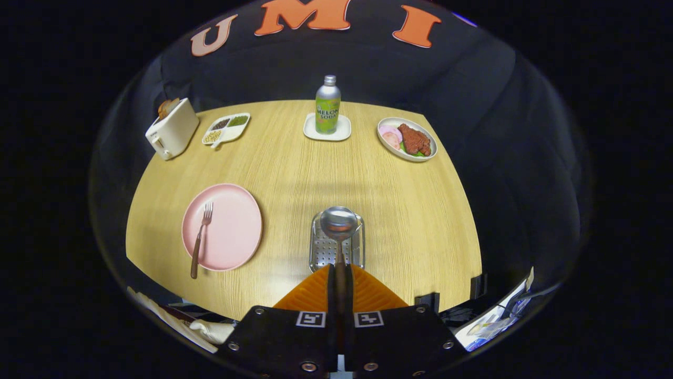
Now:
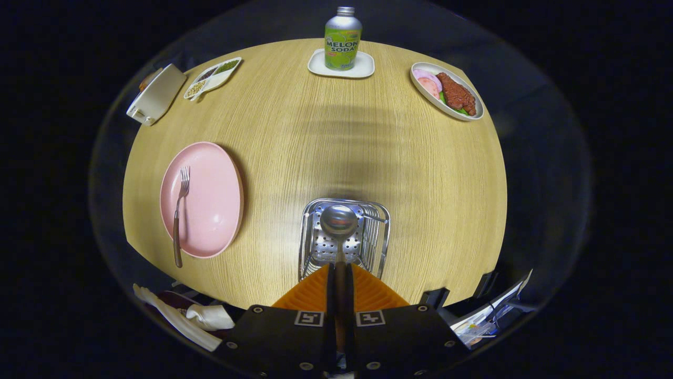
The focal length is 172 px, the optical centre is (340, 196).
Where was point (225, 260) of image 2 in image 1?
[238, 277]
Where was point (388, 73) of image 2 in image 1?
[361, 133]
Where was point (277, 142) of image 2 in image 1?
[285, 189]
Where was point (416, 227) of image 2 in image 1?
[392, 243]
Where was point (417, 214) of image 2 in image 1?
[391, 234]
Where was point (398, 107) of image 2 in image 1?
[369, 161]
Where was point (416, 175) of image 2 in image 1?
[386, 207]
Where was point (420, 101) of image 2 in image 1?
[385, 153]
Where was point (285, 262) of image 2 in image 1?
[292, 276]
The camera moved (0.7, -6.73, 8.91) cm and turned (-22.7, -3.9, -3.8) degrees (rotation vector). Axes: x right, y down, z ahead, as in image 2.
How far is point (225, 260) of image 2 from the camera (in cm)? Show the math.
Match in image 1: (238, 277)
Lens distortion: too large to triangulate
Estimated depth ≈ 21.1 cm
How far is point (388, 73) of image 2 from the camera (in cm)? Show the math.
Match in image 1: (361, 133)
Lens distortion: too large to triangulate
Estimated depth ≈ 25.3 cm
